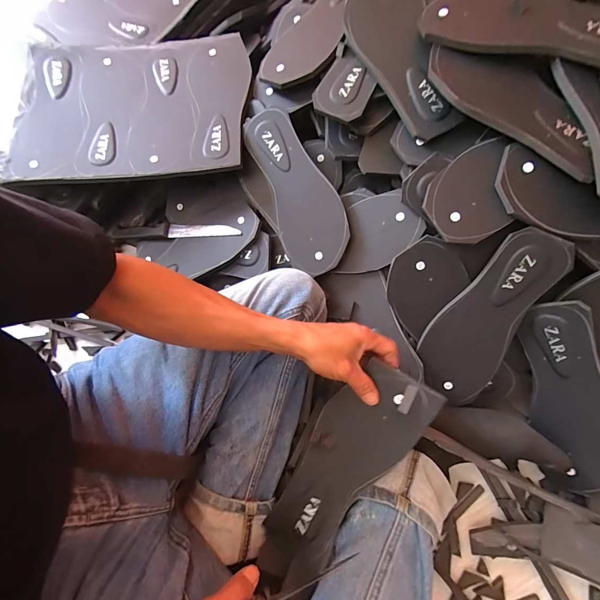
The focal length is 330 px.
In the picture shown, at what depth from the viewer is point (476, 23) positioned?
0.402 metres

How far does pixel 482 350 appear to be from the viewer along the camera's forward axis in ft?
1.418

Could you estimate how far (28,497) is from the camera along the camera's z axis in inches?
12.83

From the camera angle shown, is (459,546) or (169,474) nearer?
(169,474)

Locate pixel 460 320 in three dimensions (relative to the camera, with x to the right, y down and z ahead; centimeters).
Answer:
(21.2, 2.8, 43.2)

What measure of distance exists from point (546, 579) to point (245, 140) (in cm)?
71.0

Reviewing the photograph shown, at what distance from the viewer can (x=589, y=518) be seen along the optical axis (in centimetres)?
40.4

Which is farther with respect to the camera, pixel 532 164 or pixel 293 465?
pixel 293 465

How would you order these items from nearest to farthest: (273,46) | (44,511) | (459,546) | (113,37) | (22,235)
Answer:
(22,235) < (44,511) < (459,546) < (273,46) < (113,37)

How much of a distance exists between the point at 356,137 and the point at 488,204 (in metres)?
0.215

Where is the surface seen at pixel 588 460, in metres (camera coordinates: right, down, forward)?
(0.363, 0.202, 0.413)

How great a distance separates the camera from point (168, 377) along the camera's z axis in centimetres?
40.6

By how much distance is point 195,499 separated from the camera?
42.3 cm

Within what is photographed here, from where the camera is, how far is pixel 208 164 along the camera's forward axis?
478 millimetres

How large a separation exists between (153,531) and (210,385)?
0.526 ft

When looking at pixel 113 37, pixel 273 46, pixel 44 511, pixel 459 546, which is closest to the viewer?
pixel 44 511

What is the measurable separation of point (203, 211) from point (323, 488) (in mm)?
450

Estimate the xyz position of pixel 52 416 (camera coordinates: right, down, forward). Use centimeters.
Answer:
(-25.4, 11.9, 33.6)

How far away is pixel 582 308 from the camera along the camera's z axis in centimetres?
37.3

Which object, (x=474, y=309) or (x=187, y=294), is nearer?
(x=187, y=294)

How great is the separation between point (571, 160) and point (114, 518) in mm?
612

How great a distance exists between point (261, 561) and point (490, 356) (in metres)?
0.389

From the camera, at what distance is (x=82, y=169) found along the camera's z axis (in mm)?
475
